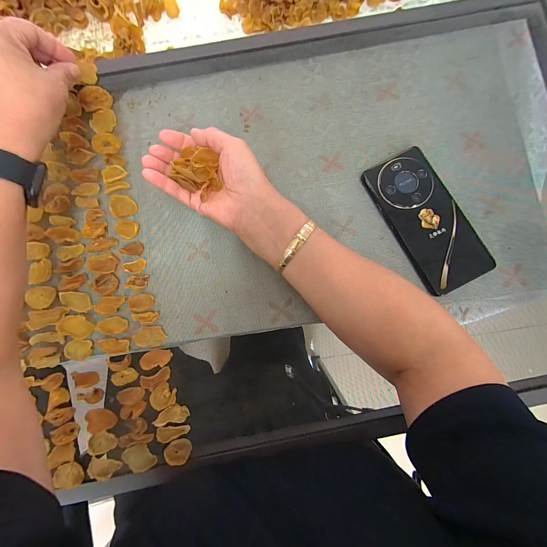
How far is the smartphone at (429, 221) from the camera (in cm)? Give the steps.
Edges: (389, 158), (467, 283)
True size parallel to the image plane ~ 16.7 cm
Apparent size = sqrt((467 - 389)**2 + (283 - 158)**2) = 147 px
Focal length ~ 260 px
Distance = focal length * true size / apparent size = 260 * 16.7 / 147 = 29.5 cm
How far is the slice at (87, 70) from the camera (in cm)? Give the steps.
Edges: (86, 58), (86, 84)
True size parallel to the image plane ~ 3.1 cm
Apparent size = 84 - 58 = 26 px
Distance = focal length * true size / apparent size = 260 * 3.1 / 26 = 31.0 cm
